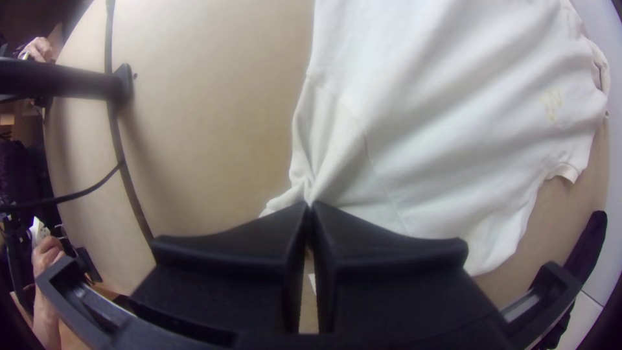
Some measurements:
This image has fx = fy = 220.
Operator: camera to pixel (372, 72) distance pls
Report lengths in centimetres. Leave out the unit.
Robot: 13.1
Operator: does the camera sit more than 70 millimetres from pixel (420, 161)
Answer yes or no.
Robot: Yes.
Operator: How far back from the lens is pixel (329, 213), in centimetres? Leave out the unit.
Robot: 8.3
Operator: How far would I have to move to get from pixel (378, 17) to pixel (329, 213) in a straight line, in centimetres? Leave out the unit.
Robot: 13.3
